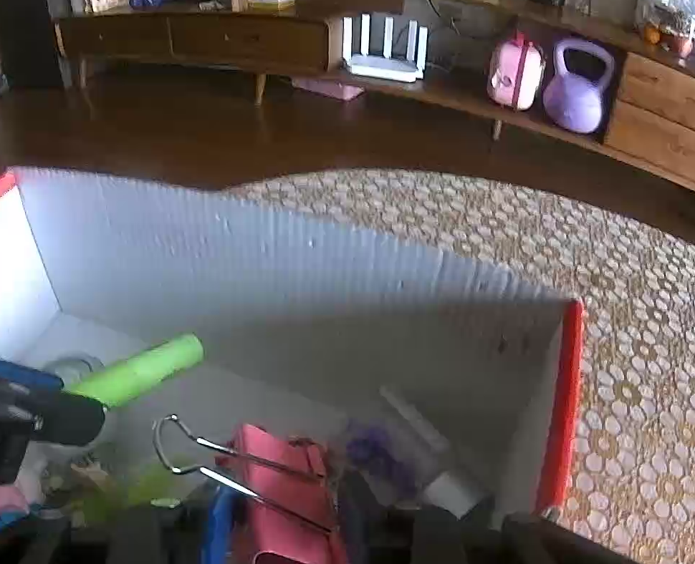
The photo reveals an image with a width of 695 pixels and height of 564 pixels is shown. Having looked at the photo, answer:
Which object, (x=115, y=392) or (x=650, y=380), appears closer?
(x=115, y=392)

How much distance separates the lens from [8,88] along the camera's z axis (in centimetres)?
203.7

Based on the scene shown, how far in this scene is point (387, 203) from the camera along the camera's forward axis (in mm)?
421

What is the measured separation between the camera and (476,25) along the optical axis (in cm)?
160.5

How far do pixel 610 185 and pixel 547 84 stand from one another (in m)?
0.371

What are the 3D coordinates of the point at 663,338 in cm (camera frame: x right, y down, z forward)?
(22.5, 3.1, 33.0)

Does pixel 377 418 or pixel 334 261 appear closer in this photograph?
pixel 334 261

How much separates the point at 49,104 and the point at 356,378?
85.52 inches

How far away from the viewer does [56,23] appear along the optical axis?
175.1 cm

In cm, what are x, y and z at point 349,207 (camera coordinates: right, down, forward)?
(0.2, -5.7, 41.2)

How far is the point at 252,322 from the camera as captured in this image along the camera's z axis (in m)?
0.250

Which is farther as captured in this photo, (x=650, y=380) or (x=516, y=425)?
(x=650, y=380)

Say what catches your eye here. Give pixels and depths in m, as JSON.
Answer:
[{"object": "pink binder clip", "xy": [282, 498], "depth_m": 0.128}]

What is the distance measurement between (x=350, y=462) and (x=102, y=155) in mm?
1572

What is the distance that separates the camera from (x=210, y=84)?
1.911 meters

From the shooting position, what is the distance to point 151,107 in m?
1.772

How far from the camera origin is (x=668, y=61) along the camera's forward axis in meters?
1.163

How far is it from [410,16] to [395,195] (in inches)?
54.80
